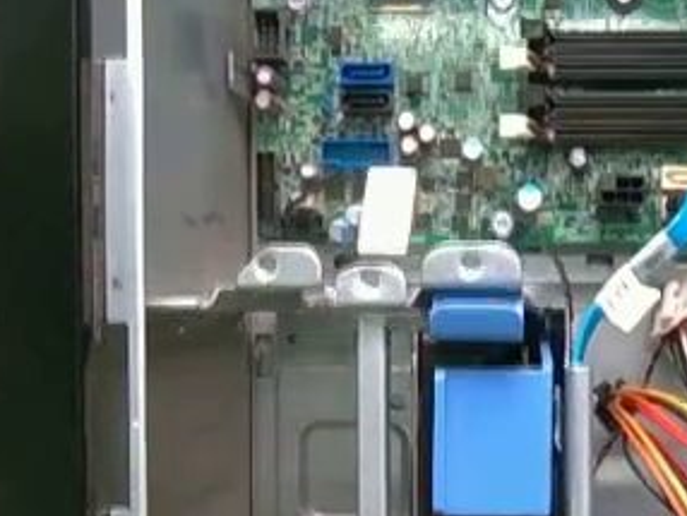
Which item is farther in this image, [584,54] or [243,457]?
[243,457]

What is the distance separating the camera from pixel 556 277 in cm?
31.1

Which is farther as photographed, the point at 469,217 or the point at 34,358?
the point at 469,217

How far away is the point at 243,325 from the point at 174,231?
0.225 feet

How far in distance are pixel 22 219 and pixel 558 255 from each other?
190mm

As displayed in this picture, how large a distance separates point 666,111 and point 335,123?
0.106 metres

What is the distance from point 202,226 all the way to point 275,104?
5.6 centimetres

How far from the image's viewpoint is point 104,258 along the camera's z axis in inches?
6.62

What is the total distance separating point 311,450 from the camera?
1.073ft

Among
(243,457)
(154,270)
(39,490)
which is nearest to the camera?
(39,490)

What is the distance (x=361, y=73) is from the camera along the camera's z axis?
1.014ft

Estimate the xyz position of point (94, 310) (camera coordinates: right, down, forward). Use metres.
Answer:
(-0.041, 0.009, 0.167)

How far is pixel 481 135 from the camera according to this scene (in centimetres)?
30.8

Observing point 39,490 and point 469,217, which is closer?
point 39,490

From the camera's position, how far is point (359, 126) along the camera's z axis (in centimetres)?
31.5

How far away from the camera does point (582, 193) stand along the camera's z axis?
0.301 meters

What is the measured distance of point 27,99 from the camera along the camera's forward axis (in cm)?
16.6

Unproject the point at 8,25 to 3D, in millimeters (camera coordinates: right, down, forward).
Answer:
(-54, -37, 167)

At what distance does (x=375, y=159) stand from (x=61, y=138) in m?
0.155

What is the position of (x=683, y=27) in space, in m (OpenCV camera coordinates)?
(0.109, -0.074, 0.299)

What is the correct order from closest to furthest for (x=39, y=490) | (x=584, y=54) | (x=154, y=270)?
(x=39, y=490), (x=154, y=270), (x=584, y=54)

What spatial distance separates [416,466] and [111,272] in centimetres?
6.3

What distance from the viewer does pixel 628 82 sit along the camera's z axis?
29.7cm
